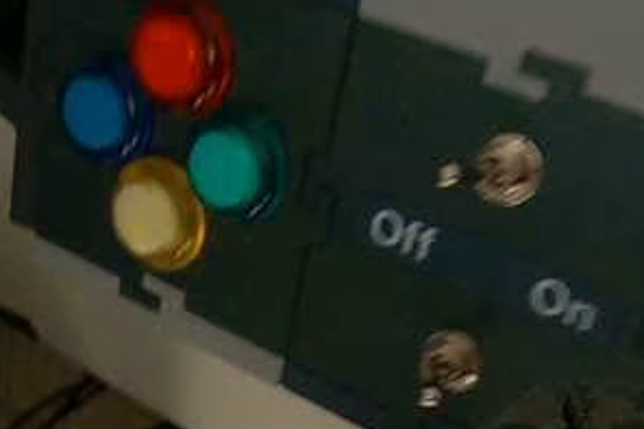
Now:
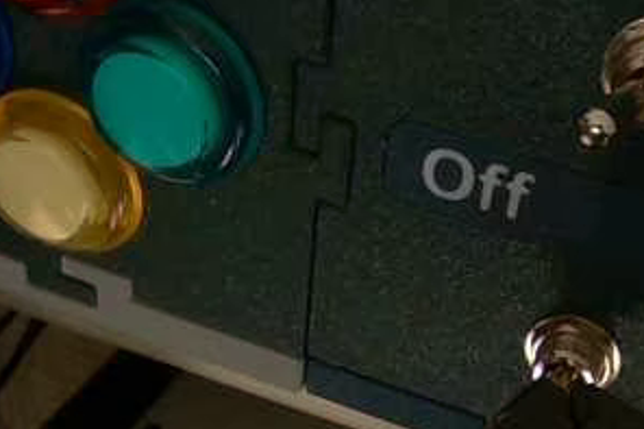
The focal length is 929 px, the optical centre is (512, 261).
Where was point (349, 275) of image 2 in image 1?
[322, 296]
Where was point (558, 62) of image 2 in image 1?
[453, 159]
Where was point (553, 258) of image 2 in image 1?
[444, 288]
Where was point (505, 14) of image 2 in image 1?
[427, 130]
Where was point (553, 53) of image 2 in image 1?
[451, 155]
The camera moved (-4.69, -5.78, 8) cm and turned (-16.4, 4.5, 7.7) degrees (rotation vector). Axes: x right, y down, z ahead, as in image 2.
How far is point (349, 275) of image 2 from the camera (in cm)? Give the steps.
In image 1: (322, 296)
Lens distortion: small
Corrected for the turn = (322, 296) rotated by (16.4, -4.5, -7.7) degrees = (226, 56)
Parallax in y = 56 - 275 = -219 px
Pixels from centre = 56 - 261 = -205 px
Depth = (focal length * move down - pixels from centre * move ahead) / parallax = (929 * (-5.78) - (-205) * 8) / (-219) = (-5369.62 - (-1640)) / (-219) = -3729.62 / (-219) = 17.0 cm
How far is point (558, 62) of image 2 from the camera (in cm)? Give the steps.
In image 1: (453, 159)
Lens distortion: small
Corrected for the turn = (453, 159) rotated by (16.4, -4.5, -7.7) degrees = (338, -113)
Parallax in x = 338 - 558 = -220 px
Pixels from centre = 338 - 512 = -174 px
Depth = (focal length * move right - pixels from centre * move ahead) / parallax = (929 * (-4.69) - (-174) * 8) / (-220) = (-4357.01 - (-1392)) / (-220) = -2965.01 / (-220) = 13.5 cm
